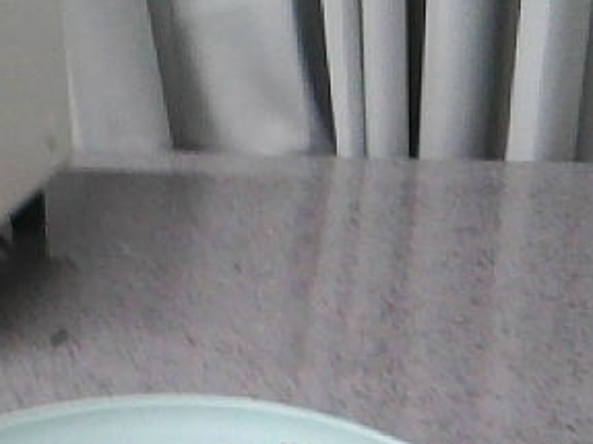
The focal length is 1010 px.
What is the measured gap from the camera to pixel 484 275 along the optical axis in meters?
0.482

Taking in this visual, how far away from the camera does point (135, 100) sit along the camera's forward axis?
2.267ft

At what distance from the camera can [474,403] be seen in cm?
36.6

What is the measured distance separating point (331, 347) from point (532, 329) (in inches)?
3.40

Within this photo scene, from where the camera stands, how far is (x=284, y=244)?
521mm

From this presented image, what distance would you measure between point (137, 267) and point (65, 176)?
16.9cm

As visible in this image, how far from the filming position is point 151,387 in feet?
1.227

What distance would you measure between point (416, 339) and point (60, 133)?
0.741ft

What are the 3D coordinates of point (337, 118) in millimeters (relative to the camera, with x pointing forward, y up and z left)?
(692, 70, -28)

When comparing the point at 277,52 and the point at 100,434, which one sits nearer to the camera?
the point at 100,434

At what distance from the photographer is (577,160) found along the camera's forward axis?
2.347 ft

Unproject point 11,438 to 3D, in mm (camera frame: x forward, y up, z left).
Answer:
(293, -64, 83)

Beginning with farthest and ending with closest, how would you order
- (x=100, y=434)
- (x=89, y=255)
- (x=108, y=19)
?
1. (x=108, y=19)
2. (x=89, y=255)
3. (x=100, y=434)

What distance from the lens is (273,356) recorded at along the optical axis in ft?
1.316

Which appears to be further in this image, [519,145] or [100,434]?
[519,145]

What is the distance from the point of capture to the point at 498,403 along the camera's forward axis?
36.6 cm

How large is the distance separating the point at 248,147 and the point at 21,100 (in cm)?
27.5

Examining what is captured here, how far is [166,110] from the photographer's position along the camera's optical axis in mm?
712

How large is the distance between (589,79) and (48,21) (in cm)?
37.5

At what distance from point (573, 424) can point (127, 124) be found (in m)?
0.425

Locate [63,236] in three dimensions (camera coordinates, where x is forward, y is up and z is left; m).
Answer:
(0.528, -0.008, 0.123)

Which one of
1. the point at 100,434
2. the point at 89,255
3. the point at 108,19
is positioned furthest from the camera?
the point at 108,19

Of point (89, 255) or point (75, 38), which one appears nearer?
point (89, 255)
